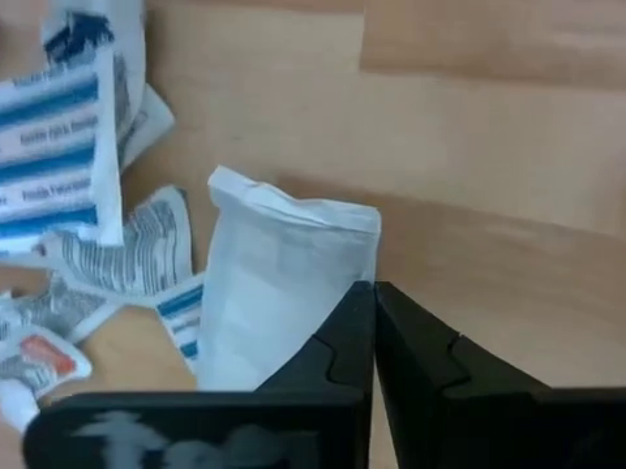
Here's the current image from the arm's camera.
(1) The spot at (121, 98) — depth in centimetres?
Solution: 12.3 cm
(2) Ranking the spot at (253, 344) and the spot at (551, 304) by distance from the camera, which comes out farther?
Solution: The spot at (253, 344)
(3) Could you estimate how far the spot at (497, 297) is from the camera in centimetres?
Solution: 10.8 cm
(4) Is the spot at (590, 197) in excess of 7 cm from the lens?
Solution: Yes
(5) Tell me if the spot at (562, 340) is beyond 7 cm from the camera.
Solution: Yes
